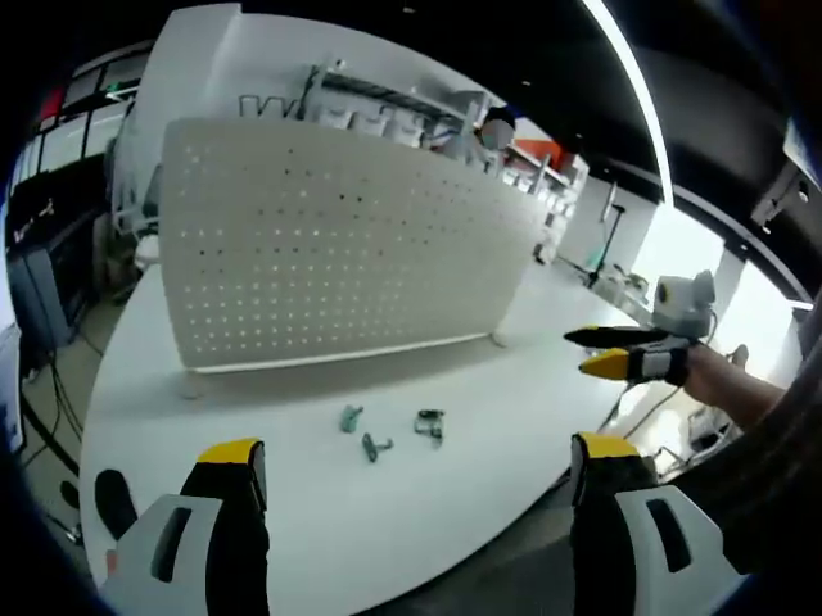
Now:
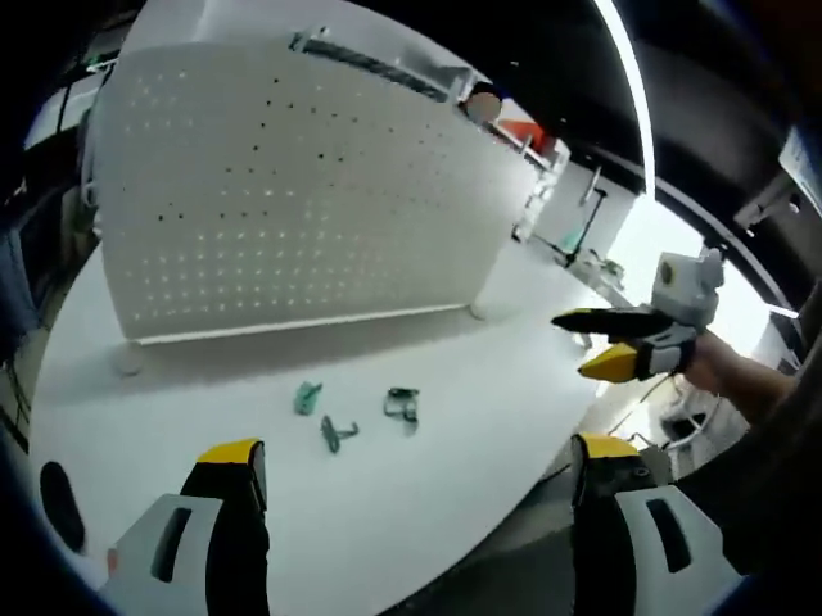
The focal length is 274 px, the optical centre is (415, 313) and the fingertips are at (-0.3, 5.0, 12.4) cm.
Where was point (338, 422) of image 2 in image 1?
[377, 438]
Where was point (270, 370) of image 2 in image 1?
[317, 395]
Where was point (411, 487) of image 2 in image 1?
[436, 492]
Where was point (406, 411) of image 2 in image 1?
[433, 429]
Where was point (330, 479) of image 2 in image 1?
[365, 486]
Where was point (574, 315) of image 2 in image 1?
[583, 331]
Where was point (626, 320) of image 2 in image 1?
[626, 335]
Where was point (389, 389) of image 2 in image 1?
[419, 411]
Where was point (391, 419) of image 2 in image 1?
[420, 435]
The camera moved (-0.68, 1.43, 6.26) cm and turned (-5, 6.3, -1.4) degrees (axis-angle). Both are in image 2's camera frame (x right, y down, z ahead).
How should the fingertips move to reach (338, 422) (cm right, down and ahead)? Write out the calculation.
Match in image 1: (377, 438)
Lens distortion: too large to triangulate
Depth by eye: about 29.6 cm
Right of the camera: about -9.1 cm
Down from the camera: about 12.9 cm
Offset = (right, down, depth) - fingertips = (-9.1, 12.9, 29.6) - (-0.3, 5.0, 12.4) = (-8.8, 7.9, 17.2) cm
Between the fingers? no
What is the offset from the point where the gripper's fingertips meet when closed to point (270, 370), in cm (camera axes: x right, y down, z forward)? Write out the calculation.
Match in image 1: (317, 395)
Lens distortion: too large to triangulate
Depth by eye: about 31.4 cm
Right of the camera: about -18.8 cm
Down from the camera: about 7.4 cm
Offset = (right, down, depth) - fingertips = (-18.8, 7.4, 31.4) - (-0.3, 5.0, 12.4) = (-18.5, 2.4, 19.0) cm
Between the fingers? no
